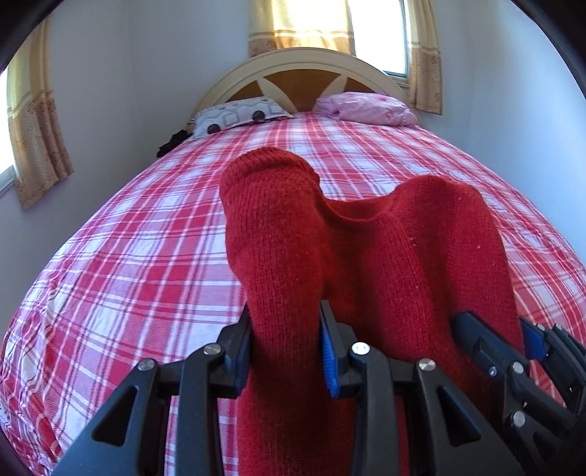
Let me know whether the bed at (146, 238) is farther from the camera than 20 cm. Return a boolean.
true
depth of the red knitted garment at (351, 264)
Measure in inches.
about 5.1 in
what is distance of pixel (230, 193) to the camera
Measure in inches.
about 5.4 in
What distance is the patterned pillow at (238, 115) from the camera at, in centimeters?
about 109.9 cm
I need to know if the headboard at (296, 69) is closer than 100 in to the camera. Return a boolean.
true
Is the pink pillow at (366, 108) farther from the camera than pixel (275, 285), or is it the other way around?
the pink pillow at (366, 108)
